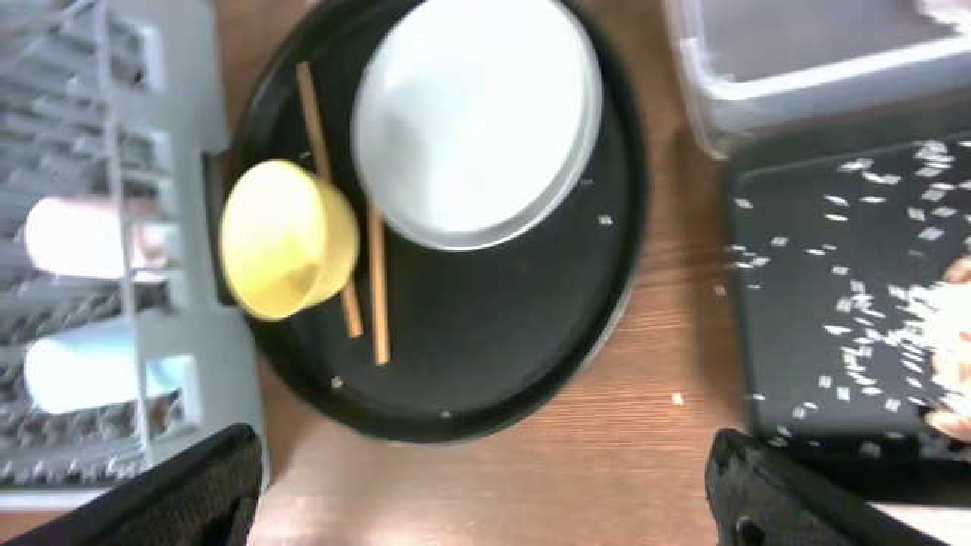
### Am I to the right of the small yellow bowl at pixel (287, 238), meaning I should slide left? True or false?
true

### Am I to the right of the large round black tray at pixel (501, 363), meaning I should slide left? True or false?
false

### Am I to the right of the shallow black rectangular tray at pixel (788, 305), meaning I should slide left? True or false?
false

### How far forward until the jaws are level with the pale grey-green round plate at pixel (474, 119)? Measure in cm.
30.3 centimeters

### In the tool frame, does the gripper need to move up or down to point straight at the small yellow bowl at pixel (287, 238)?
down

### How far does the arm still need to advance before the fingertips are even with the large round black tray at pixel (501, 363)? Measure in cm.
22.2 centimeters

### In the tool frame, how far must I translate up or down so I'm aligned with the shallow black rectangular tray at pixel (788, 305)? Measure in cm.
6.3 centimeters down

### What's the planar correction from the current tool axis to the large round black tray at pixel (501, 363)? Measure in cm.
1.3 centimeters right; 13.4 centimeters down

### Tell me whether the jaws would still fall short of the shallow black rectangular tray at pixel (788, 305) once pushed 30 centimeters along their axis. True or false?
false

